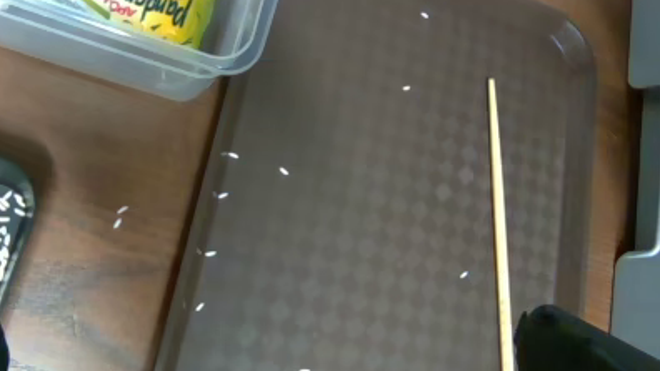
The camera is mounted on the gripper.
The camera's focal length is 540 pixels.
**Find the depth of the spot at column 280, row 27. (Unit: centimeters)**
37

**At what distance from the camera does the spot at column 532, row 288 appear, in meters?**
0.43

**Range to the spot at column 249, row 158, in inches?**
14

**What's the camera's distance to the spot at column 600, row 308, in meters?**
0.46

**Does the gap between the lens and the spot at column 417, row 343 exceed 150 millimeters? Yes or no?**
Yes.

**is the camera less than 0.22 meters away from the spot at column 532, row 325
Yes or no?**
Yes.

